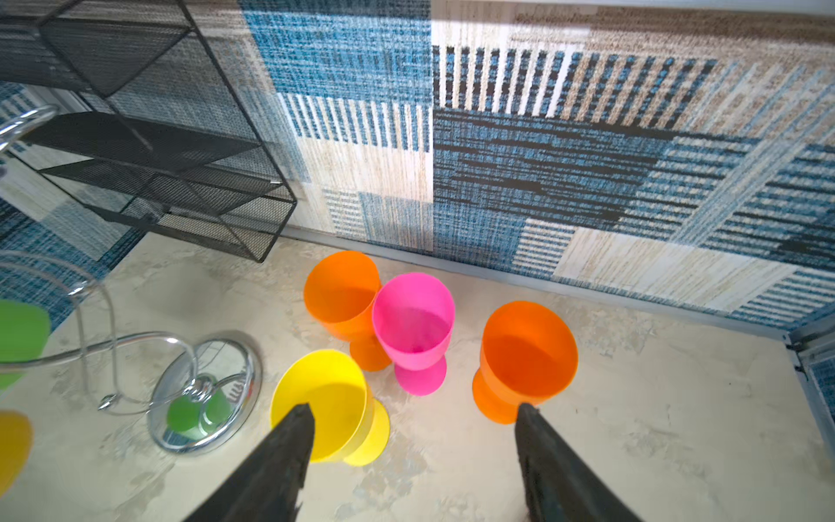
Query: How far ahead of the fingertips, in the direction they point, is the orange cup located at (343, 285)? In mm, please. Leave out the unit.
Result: 250
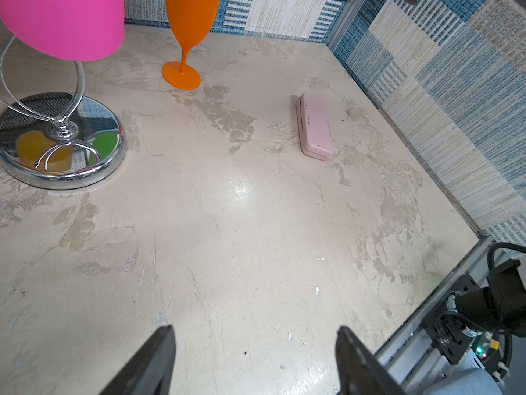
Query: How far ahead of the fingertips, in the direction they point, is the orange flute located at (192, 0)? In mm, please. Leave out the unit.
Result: 371
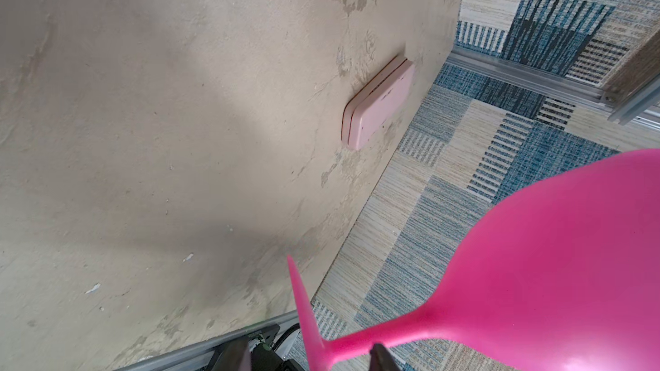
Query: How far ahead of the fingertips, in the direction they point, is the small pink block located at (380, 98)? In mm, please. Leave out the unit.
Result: 363
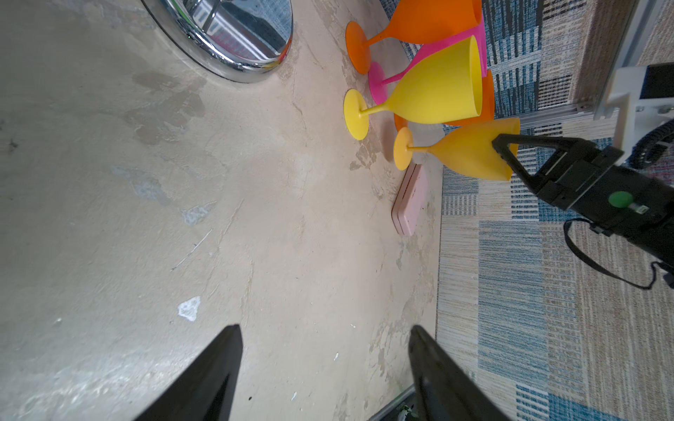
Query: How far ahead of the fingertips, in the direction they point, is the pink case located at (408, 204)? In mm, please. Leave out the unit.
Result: 362
